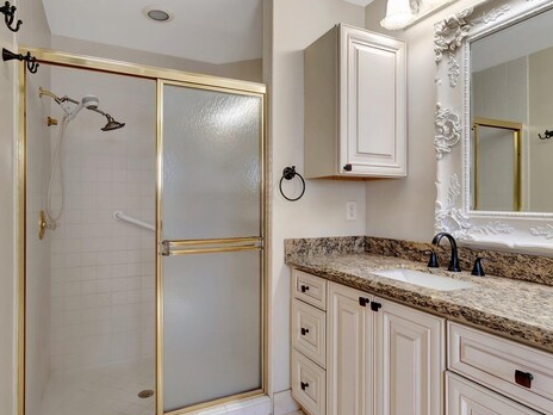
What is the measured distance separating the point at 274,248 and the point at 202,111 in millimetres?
863

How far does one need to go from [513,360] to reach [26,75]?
6.92 ft

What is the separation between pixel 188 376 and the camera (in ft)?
5.83

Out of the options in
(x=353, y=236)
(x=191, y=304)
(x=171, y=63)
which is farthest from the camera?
(x=171, y=63)

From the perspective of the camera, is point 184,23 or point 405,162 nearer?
point 405,162

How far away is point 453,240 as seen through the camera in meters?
1.58

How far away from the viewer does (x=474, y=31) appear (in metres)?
1.57

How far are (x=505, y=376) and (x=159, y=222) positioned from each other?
1485mm

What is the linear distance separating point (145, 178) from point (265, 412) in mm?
1638

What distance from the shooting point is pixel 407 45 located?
6.23ft

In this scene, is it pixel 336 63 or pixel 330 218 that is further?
pixel 330 218

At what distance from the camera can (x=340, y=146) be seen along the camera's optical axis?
5.58 ft

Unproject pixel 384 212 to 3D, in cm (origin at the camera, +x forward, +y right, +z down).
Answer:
(205, 65, 3)

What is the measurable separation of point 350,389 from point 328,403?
219mm

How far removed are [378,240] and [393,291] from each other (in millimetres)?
865

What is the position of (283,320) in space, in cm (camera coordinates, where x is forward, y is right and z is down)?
(194, 3, 66)

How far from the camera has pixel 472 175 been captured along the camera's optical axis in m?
1.60

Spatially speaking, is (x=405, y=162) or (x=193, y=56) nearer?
(x=405, y=162)

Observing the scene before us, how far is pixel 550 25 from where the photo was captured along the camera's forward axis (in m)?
1.34

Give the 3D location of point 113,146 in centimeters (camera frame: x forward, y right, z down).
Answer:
(233, -118, -44)

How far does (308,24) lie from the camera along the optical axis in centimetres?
201

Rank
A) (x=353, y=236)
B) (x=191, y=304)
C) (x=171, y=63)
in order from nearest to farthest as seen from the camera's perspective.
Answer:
(x=191, y=304), (x=353, y=236), (x=171, y=63)

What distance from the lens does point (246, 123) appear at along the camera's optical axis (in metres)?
1.90
